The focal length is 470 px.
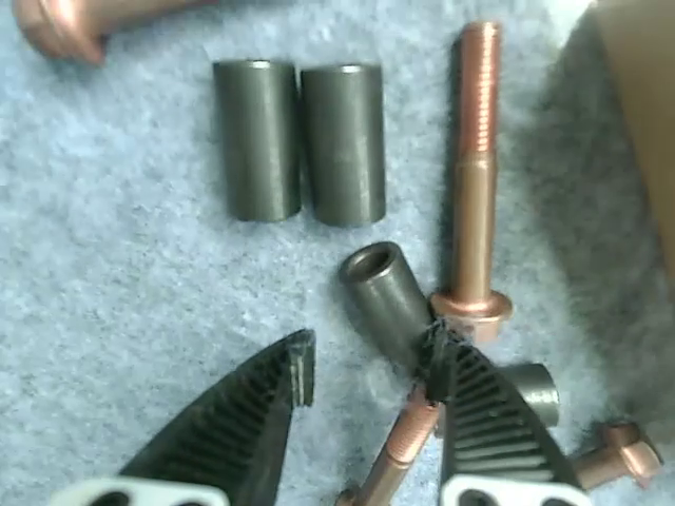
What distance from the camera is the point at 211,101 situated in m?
0.11

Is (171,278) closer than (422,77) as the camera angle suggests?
No

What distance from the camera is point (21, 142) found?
0.389ft

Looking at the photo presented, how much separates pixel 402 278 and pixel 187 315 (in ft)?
0.21

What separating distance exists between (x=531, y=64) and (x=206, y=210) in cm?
8.7

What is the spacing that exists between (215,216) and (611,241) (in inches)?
4.12

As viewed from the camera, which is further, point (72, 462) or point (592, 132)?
point (72, 462)

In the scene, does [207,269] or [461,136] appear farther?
[207,269]

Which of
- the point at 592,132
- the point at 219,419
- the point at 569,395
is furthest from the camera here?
the point at 569,395

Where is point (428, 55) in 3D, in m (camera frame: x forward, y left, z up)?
(0.109, -0.018, 0.045)

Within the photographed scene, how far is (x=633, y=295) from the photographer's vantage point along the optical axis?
0.13 meters

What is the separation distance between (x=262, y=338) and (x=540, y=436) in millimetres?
81

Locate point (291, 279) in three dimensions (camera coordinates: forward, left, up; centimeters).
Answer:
(13.3, 1.6, -0.7)

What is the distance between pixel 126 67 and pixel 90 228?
1.71 inches

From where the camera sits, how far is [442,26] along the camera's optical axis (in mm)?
107

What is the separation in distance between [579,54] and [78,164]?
123 mm

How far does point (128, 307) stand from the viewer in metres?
0.14

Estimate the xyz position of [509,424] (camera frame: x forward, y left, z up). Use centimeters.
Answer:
(9.0, -3.0, -3.2)

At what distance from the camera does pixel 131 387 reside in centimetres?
14.9

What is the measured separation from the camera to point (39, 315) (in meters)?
0.14

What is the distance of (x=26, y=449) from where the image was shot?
0.530 feet

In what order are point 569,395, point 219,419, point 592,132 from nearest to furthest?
point 219,419, point 592,132, point 569,395

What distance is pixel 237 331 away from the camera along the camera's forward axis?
14.0 cm
